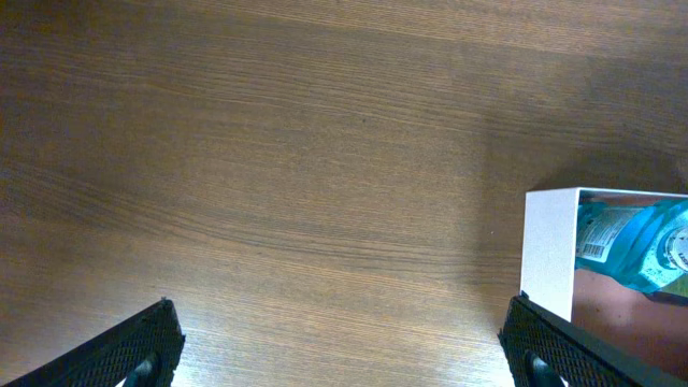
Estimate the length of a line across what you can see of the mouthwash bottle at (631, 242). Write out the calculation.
Physical span ≈ 6.8 cm
Edge pixels: (631, 206), (631, 287)
Span in pixels = 287 − 206 = 81 px
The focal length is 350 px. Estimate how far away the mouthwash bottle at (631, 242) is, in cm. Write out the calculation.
Depth = focal length × physical span ÷ span in pixels = 350 × 6.8 ÷ 81 = 29.4 cm
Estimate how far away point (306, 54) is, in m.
0.408
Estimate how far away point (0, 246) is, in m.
0.416
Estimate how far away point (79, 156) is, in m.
0.416
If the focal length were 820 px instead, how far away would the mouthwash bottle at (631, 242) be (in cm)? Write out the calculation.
Depth = focal length × physical span ÷ span in pixels = 820 × 6.8 ÷ 81 = 68.8 cm
